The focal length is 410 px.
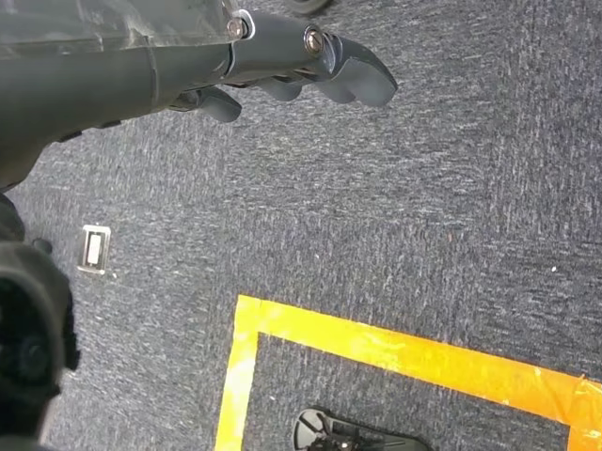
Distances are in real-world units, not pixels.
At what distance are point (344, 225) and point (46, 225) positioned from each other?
874 millimetres

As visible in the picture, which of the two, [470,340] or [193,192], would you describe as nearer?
[470,340]

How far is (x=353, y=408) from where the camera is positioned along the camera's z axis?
1.995 feet

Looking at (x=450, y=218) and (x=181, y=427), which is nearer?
(x=450, y=218)

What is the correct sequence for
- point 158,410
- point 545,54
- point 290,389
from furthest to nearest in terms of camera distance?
point 158,410 > point 290,389 > point 545,54

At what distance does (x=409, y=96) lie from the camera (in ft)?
2.019

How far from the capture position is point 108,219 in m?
0.951

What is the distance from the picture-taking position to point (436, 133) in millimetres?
592

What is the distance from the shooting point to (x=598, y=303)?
0.481 metres

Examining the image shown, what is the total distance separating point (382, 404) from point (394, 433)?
0.132 feet

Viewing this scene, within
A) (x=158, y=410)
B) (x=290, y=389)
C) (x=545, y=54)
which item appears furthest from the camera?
(x=158, y=410)

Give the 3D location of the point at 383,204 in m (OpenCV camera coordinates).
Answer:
(0.124, -0.032, 0.618)

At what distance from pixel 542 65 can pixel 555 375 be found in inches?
15.65

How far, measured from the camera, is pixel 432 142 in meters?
0.595

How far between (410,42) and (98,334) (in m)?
0.894

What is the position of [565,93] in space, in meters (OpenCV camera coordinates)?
(0.340, -0.170, 0.521)

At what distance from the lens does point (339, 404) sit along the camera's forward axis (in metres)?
0.618

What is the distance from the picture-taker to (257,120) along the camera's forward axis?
0.746 meters

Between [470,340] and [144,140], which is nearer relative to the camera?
[470,340]

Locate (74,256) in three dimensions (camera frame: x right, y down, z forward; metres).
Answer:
(-0.572, 0.077, 1.010)

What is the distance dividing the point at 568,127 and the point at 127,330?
0.883 m

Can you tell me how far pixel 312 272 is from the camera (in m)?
0.662

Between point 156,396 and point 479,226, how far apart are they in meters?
0.688
